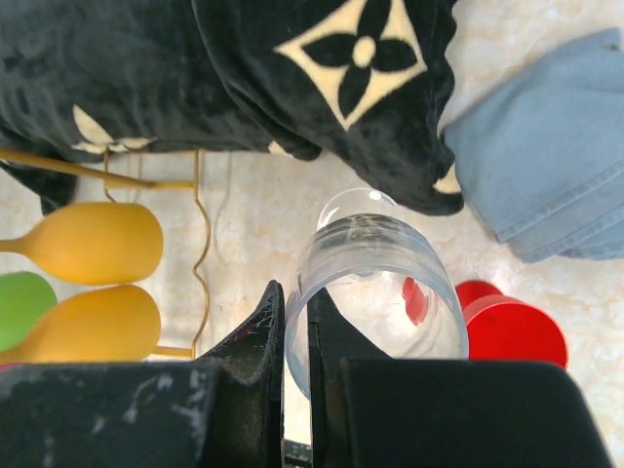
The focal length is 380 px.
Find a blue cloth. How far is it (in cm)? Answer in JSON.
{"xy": [538, 148], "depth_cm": 42.6}
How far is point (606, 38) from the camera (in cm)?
42.2
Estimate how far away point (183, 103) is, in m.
0.419
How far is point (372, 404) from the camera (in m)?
0.032
